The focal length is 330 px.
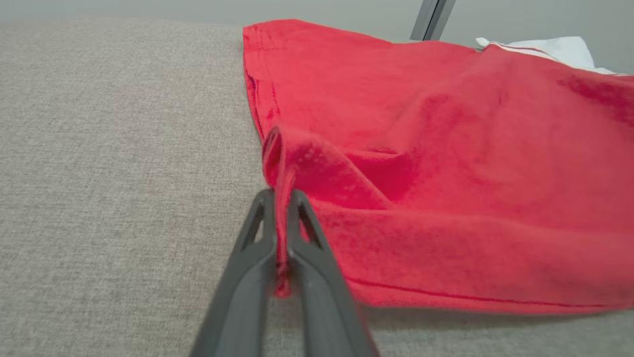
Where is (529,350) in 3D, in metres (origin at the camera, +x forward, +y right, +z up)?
(0.137, 0.086, -0.070)

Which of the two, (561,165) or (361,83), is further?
(361,83)

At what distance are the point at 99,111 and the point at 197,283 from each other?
0.14 m

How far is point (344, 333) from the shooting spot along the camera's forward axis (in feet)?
0.20

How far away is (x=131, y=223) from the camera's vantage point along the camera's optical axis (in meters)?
0.14

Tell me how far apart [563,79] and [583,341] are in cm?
26.6

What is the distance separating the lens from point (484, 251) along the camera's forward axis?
14.0 cm

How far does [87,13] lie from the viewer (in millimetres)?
572

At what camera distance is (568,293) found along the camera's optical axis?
15.0 cm

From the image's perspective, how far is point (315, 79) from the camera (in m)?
0.26

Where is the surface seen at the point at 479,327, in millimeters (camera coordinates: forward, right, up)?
(140, 67, -62)

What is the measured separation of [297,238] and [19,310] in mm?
119

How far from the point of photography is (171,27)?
0.32m

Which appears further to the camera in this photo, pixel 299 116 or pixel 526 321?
pixel 299 116

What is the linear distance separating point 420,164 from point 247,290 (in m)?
0.15

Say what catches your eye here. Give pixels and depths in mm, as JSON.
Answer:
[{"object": "red cloth", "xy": [463, 174], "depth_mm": 194}]

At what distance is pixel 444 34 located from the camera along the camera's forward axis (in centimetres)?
69.4

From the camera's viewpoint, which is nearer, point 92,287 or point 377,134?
point 92,287
